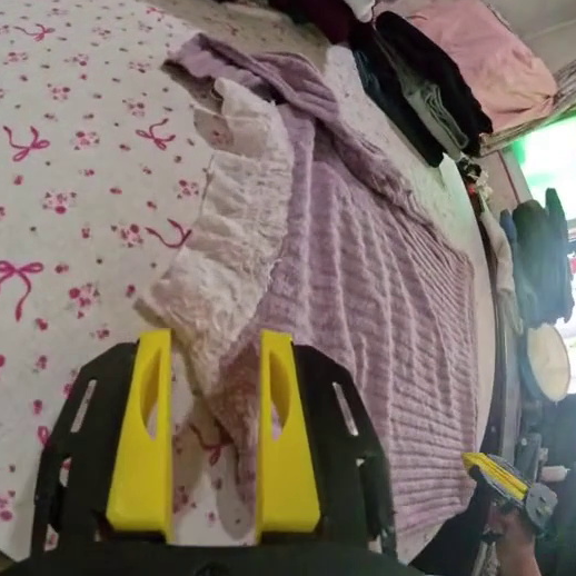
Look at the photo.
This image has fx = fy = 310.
Input: Along the viewing direction, how far away is the spot at (x=418, y=232)? [meters] Tell me briefly.
Output: Approximately 0.51 metres.
Input: Along the viewing direction, how far away is the spot at (x=238, y=373)? [meters] Tell me briefly.
Output: Approximately 0.19 metres.
Input: Along the viewing direction, how far away is the spot at (x=305, y=76)? [meters] Tell me briefly.
Output: Approximately 0.30 metres.
Input: Along the viewing direction, how far away is the spot at (x=417, y=127)? [meters] Tell me briefly.
Output: Approximately 0.65 metres.
Input: Along the viewing direction, how far away is the spot at (x=194, y=128)? [meters] Tell me briefly.
Output: Approximately 0.24 metres.
